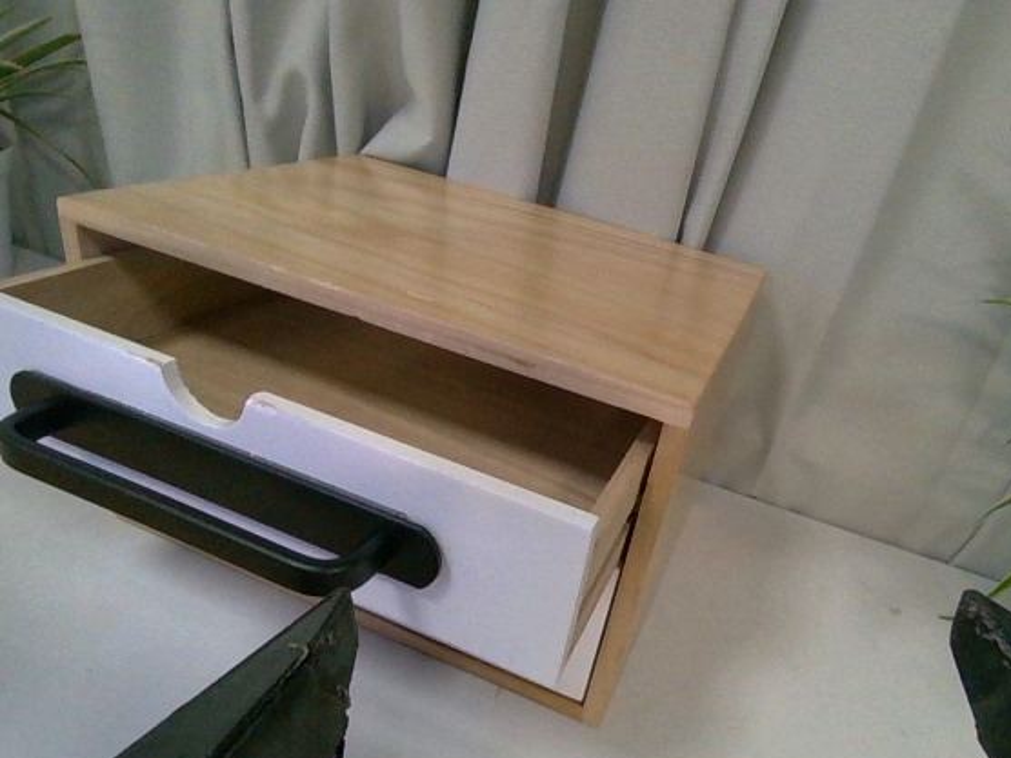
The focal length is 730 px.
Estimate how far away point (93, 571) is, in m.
0.433
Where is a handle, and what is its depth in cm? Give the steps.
Pixel: (373, 540)
Opposite edges: (196, 547), (235, 451)
Size in pixels = sqrt((235 - 196)**2 + (547 - 451)**2) = 104 px
Physical size ~ 3.8 cm
Depth = focal length * physical size / size in pixels = 730 * 3.8 / 104 = 26.7 cm
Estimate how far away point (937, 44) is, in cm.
44.9
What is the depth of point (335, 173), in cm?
53.1
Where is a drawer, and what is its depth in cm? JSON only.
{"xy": [535, 544], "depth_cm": 24.7}
